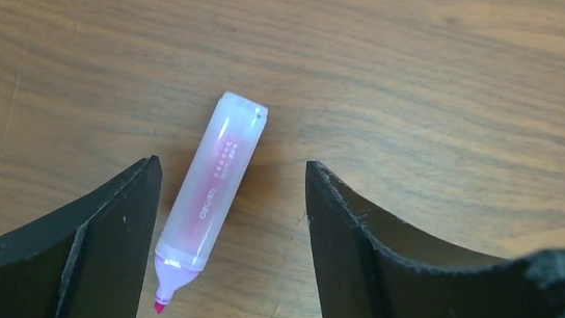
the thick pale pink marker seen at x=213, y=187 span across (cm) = 2.3
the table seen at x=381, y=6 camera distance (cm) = 18.8
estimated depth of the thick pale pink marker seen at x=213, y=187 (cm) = 17.1
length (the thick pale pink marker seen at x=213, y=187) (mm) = 101
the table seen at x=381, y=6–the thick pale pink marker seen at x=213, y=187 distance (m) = 0.112
